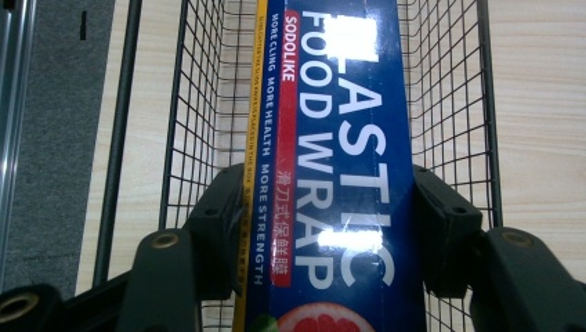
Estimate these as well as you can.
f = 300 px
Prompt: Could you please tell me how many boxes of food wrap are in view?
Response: There is one box of food wrap in view.

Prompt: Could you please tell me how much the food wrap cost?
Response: Sorry, I can't tell its price.

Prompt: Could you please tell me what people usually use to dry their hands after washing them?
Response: A towel

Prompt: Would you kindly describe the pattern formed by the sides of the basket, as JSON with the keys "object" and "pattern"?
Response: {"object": "basket", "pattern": "wire grid"}

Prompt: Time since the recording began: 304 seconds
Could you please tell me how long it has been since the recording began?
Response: 304 seconds

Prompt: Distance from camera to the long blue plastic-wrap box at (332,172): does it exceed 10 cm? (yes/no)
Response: No.

